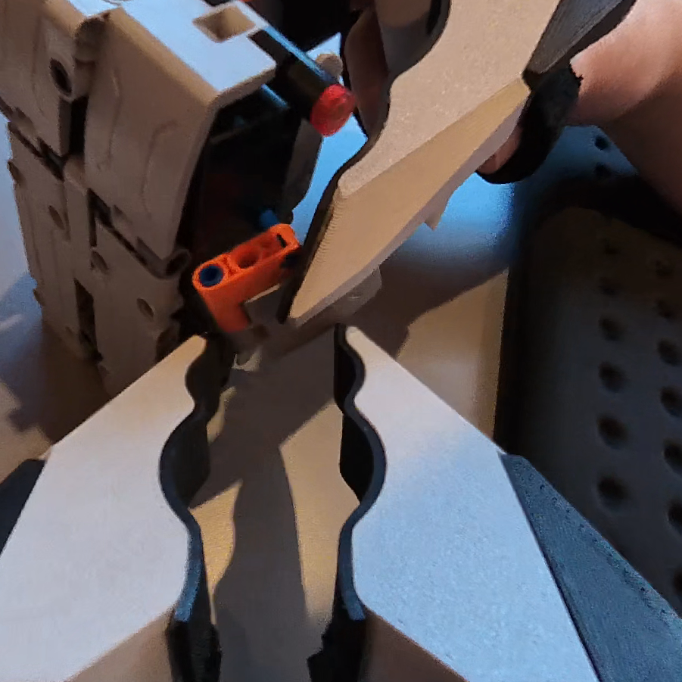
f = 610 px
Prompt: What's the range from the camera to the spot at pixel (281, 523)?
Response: 0.174 meters

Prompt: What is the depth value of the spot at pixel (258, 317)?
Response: 0.126 meters

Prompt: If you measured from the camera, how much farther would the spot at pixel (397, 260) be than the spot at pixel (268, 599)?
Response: 0.086 meters

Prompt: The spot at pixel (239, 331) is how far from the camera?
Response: 0.126 meters

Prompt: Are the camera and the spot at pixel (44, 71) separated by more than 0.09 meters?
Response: yes

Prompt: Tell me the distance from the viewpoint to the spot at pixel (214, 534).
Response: 0.167 meters

